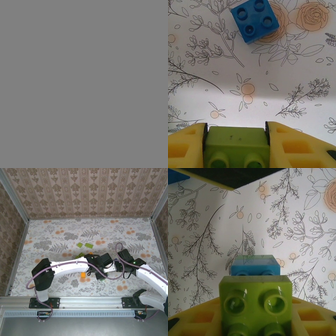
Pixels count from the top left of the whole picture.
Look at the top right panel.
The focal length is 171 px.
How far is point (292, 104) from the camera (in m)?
0.158
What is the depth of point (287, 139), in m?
0.071
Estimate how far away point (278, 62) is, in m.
0.158
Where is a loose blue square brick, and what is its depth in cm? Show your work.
Position in the image: (254, 17)
Opposite edges: (246, 1), (264, 36)
Apparent size = sqrt((264 - 246)**2 + (36 - 1)**2) = 39 px
True size ~ 3.3 cm
Depth = focal length * true size / apparent size = 171 * 3.3 / 39 = 14.5 cm
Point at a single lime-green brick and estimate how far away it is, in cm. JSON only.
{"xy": [236, 139], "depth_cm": 8.1}
